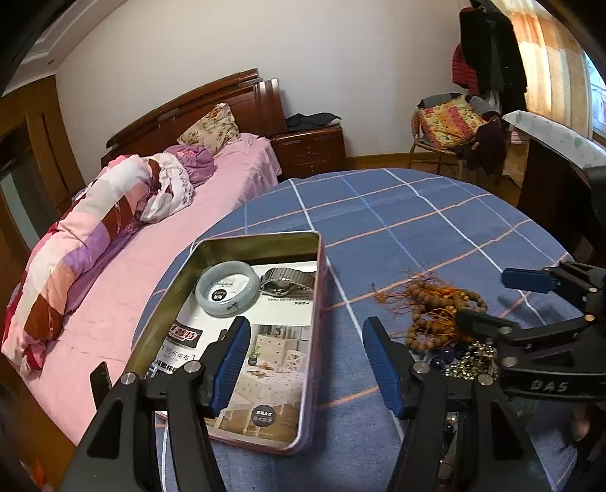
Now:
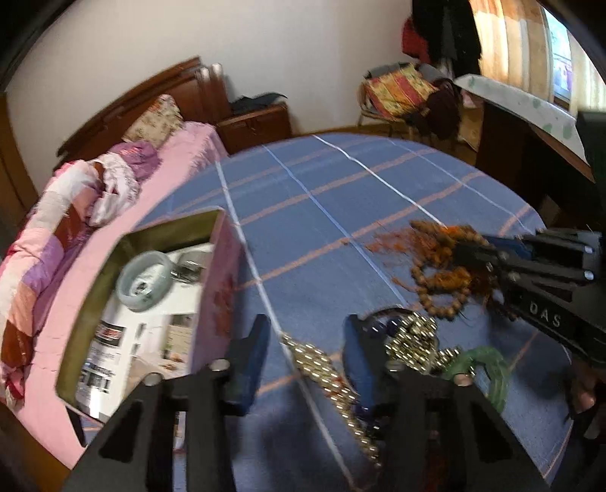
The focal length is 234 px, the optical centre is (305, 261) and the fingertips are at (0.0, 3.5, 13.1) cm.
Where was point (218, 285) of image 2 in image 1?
[320, 303]
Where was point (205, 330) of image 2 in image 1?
[315, 343]
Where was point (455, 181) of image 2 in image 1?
[507, 226]
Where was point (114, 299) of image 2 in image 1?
[190, 301]
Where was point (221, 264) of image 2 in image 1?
[322, 284]
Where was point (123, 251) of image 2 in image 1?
[201, 256]
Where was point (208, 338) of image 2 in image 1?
[316, 352]
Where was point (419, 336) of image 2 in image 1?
[480, 358]
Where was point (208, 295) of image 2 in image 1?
[317, 312]
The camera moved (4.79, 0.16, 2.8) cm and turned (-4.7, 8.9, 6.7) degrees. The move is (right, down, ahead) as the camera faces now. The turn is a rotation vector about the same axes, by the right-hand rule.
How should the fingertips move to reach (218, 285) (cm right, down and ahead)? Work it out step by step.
Same point in image 1: (320, 303)
Lens distortion: too large to triangulate
Estimated depth ≈ 15.6 cm
Right of the camera ≈ -6.1 cm
Down from the camera ≈ 1.7 cm
Offset = (right, down, depth) − fingertips = (-6.1, 1.7, 15.6) − (0.0, 3.5, 13.1) = (-6.1, -1.8, 2.5) cm
Is that point where the fingertips would close? no
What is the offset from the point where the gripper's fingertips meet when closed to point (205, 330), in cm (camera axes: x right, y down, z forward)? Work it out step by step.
Same point in image 1: (315, 343)
Lens distortion: too large to triangulate
Estimated depth ≈ 12.6 cm
Right of the camera ≈ -5.9 cm
Down from the camera ≈ 4.1 cm
Offset = (right, down, depth) − fingertips = (-5.9, 4.1, 12.6) − (0.0, 3.5, 13.1) = (-5.9, 0.6, -0.5) cm
Is that point where the fingertips would close? no
